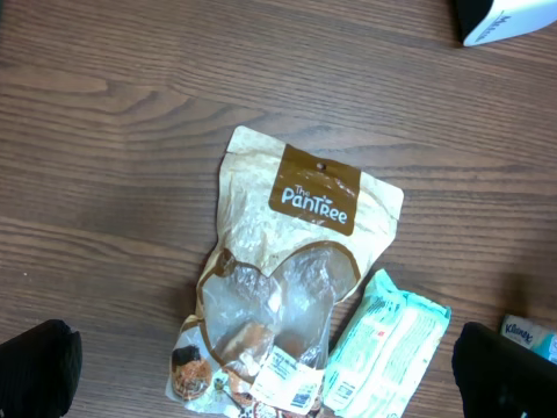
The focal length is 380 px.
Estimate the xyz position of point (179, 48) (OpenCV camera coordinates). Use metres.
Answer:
(-0.082, -0.132, 0.305)

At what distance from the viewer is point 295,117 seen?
0.320 m

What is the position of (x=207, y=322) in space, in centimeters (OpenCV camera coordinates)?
(-5.5, 8.7, 28.8)

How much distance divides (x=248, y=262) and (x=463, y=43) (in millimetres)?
264

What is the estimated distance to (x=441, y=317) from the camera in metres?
0.311

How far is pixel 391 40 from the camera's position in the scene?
331mm

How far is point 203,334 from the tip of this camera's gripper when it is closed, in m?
0.208

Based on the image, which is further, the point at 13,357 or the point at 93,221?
the point at 93,221

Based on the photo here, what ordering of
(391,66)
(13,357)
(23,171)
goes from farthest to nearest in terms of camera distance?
(391,66) > (23,171) > (13,357)

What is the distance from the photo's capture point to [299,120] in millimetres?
320

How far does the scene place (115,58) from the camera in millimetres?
298

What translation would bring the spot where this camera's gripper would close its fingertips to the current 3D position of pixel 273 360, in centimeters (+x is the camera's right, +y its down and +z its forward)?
(0.2, 8.2, 19.3)

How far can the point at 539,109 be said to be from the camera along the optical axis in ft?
1.156

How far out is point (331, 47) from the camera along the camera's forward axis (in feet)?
1.062

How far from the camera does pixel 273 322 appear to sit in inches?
11.45

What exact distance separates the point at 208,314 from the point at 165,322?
0.045m

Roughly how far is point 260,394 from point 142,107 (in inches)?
9.61

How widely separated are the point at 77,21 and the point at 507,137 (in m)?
0.382

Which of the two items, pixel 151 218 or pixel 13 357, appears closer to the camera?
pixel 13 357

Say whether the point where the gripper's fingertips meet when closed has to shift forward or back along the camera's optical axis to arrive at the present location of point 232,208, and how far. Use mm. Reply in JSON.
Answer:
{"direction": "forward", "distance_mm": 192}

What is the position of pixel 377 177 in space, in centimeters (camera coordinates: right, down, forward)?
(8.5, -2.8, 33.1)

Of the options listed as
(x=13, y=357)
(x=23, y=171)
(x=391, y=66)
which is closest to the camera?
(x=13, y=357)

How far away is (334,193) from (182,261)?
135mm

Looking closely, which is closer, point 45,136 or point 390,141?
point 45,136

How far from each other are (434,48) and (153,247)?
297mm

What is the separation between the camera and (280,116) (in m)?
0.318

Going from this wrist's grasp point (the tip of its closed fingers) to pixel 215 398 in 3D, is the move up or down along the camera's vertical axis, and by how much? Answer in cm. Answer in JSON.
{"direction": "down", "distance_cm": 10.8}
